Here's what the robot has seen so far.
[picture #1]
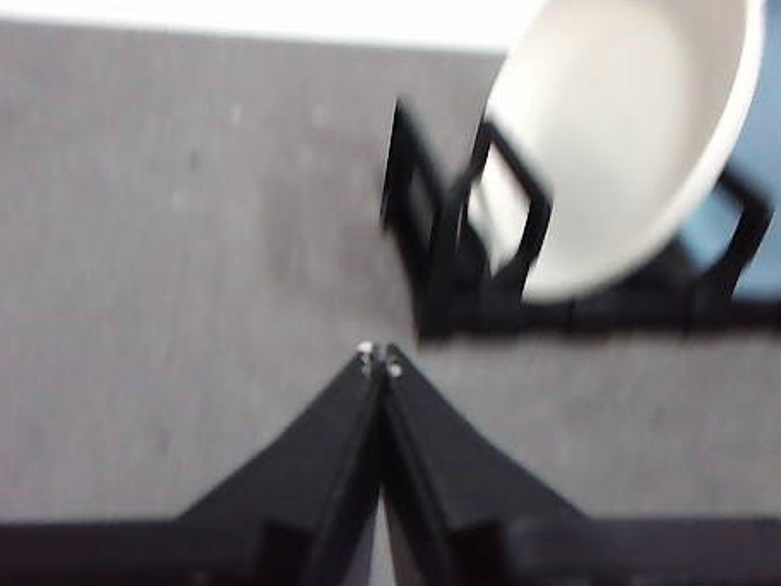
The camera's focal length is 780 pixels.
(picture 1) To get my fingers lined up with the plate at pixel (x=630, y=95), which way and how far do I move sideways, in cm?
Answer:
13.4 cm right
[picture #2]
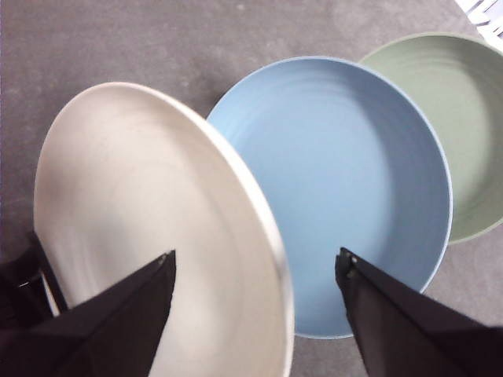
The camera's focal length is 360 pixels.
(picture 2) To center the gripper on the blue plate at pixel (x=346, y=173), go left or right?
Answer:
Right
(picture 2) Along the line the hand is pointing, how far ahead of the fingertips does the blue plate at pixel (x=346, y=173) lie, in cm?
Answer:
~13.1 cm
